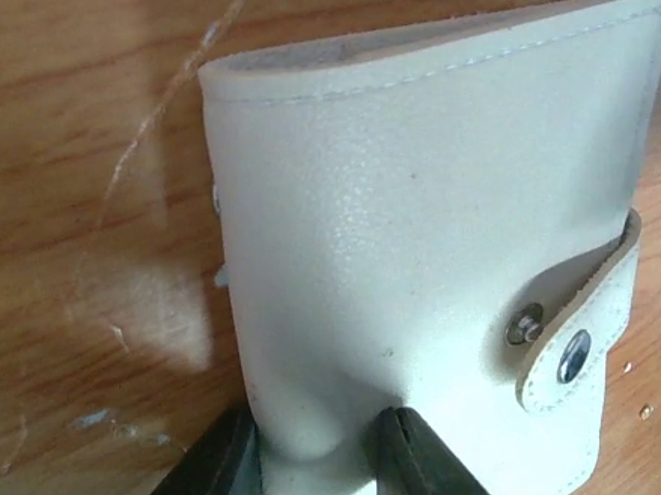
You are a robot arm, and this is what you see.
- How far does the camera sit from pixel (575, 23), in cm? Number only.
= 7.8
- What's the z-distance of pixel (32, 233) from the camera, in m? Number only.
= 0.066
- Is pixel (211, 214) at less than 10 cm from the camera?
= yes
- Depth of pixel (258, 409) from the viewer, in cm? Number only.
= 8.6
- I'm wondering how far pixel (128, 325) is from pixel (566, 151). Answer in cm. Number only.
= 6.7
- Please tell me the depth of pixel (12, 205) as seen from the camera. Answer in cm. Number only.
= 6.4
